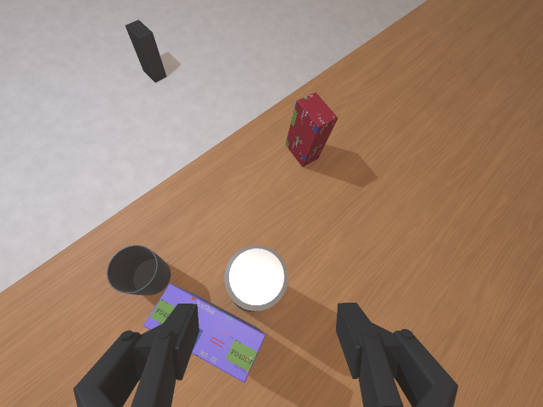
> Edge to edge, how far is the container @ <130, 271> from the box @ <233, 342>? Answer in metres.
0.033 m
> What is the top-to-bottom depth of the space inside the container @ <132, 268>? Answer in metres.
0.062 m
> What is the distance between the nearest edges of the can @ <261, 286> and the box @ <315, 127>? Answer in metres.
0.174 m
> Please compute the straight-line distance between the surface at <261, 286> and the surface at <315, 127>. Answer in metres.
0.214 m
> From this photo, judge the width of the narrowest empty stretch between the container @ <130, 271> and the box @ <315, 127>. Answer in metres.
0.239 m
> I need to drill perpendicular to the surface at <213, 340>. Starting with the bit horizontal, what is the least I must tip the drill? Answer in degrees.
90 deg
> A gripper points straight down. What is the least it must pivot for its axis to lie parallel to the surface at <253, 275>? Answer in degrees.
90 deg
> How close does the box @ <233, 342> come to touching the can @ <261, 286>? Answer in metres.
0.009 m
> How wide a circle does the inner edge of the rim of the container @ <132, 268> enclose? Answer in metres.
0.047 m
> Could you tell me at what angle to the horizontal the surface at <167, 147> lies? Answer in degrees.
0 deg
